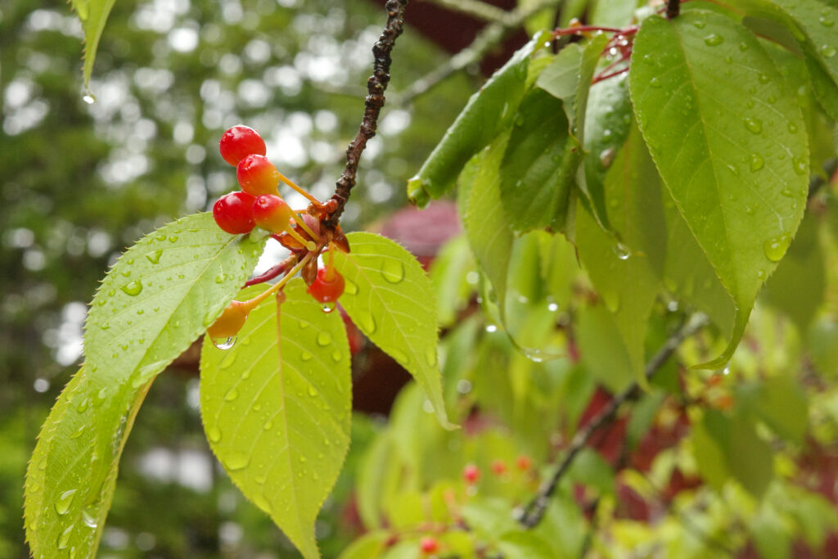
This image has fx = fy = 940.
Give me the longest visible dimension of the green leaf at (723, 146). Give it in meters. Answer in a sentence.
It comes to about 0.081 m.
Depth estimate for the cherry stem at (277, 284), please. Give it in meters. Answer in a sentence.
The depth is 0.231 m.
